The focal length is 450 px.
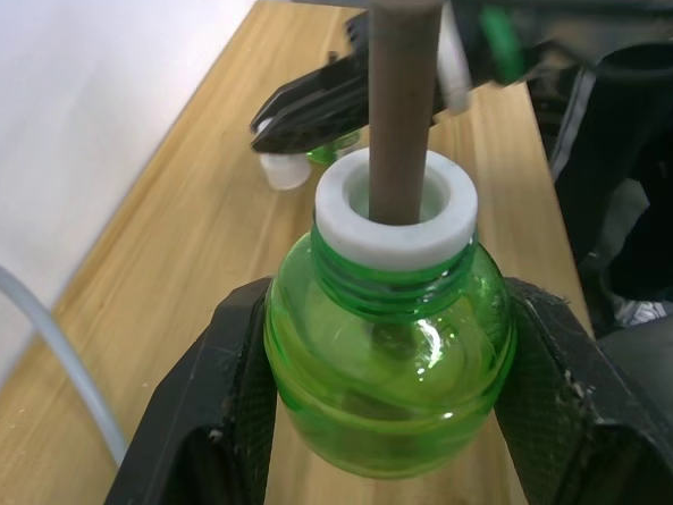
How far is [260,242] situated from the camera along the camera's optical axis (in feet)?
0.841

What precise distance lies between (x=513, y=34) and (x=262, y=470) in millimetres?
202

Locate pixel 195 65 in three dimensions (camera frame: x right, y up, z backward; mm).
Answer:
(-118, 156, -370)

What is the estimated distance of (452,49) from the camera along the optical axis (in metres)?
0.194

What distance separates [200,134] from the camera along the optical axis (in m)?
0.328

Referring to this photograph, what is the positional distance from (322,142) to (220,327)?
0.178 meters

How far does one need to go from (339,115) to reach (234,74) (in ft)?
0.701

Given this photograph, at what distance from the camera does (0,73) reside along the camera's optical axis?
0.626 feet

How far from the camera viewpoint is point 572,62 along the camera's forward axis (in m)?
0.209

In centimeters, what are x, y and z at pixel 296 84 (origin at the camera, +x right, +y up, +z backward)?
(-2.1, 8.8, -23.1)

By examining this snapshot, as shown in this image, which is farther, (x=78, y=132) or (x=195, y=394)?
(x=78, y=132)

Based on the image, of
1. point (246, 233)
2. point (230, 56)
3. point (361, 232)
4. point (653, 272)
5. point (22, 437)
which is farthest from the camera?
point (653, 272)

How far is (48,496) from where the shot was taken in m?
0.171

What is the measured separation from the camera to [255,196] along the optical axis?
0.281 metres

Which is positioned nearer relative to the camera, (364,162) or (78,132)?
(364,162)

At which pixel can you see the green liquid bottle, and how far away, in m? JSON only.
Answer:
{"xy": [388, 353], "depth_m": 0.065}

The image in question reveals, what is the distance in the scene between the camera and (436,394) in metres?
0.066

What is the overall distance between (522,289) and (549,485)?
3.1 cm
